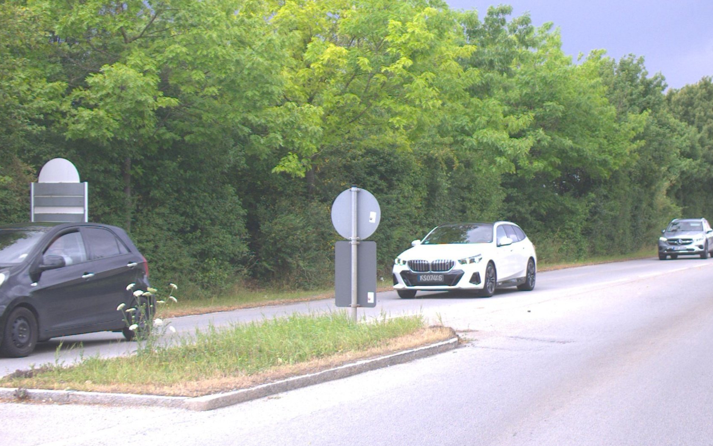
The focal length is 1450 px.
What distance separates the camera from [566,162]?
51.5 metres

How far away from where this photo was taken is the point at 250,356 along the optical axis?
13075mm

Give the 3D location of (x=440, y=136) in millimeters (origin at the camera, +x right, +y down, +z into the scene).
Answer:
(2326, -2382, 40047)

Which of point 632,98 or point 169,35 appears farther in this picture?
point 632,98

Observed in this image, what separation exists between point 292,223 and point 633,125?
24873 millimetres

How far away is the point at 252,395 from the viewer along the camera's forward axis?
1141 cm

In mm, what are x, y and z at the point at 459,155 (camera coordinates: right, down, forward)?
(2859, -1857, 40309)

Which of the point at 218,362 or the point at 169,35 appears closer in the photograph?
the point at 218,362

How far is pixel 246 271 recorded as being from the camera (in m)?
30.0

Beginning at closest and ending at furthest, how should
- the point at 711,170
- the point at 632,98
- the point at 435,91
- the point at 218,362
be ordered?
1. the point at 218,362
2. the point at 435,91
3. the point at 632,98
4. the point at 711,170

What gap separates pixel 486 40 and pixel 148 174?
17.5m

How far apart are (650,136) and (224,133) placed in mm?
34289

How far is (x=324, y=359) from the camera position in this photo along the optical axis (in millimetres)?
13284

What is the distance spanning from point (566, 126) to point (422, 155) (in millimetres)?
20941

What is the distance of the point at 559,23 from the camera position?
165 ft

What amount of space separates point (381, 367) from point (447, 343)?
78.0 inches

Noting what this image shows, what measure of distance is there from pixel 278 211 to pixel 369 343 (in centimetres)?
1922

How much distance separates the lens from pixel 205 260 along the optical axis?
28748mm

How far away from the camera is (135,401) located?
11.0 m

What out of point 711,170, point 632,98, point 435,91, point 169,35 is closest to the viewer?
point 169,35

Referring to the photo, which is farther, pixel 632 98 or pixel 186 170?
pixel 632 98

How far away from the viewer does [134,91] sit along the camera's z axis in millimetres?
24620

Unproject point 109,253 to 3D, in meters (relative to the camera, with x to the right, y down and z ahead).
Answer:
(-2.91, 0.36, 17.12)
